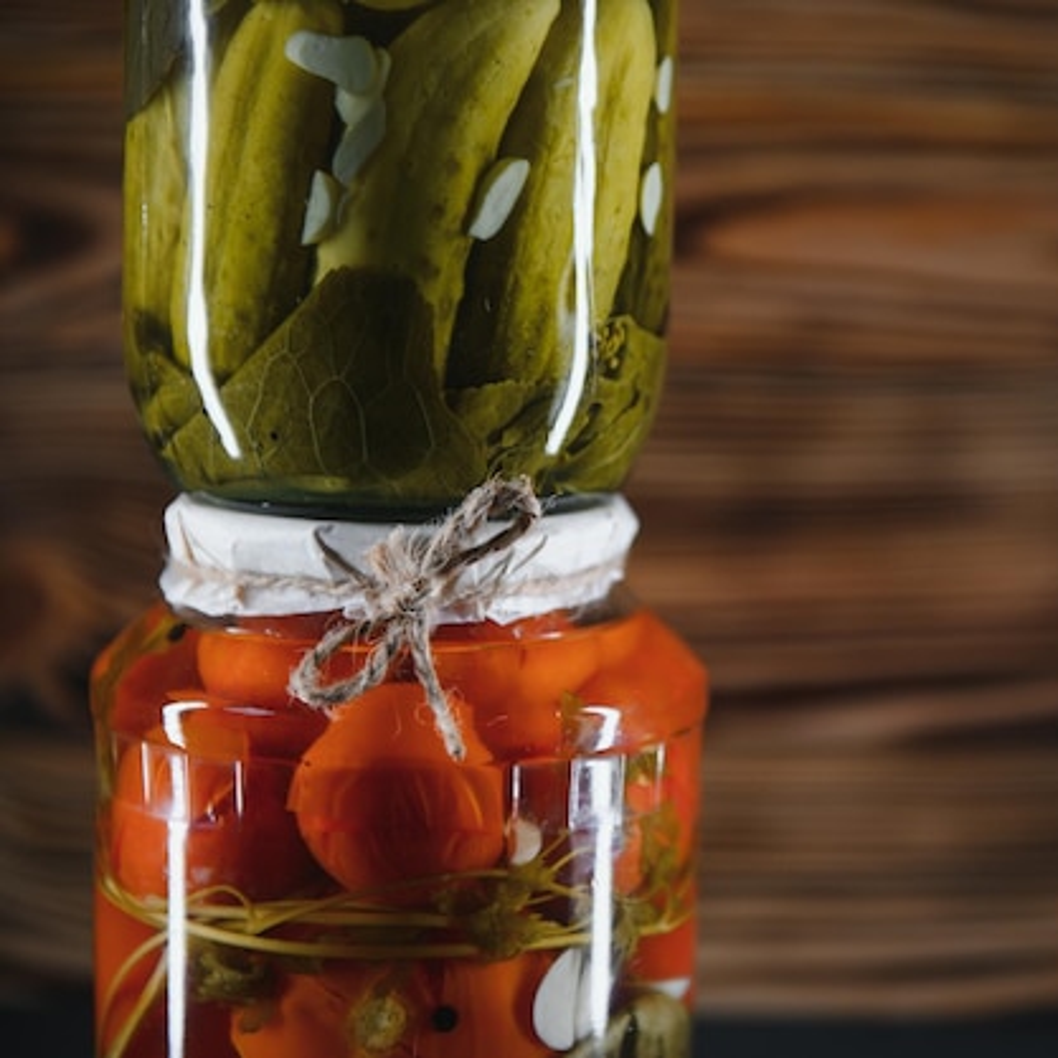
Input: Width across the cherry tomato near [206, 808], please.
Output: About 4.0 centimeters, judging by the image.
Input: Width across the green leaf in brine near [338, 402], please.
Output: About 5.0 centimeters, judging by the image.
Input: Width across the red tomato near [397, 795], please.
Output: About 3.9 centimeters, judging by the image.
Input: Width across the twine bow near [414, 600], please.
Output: About 4.3 centimeters, judging by the image.
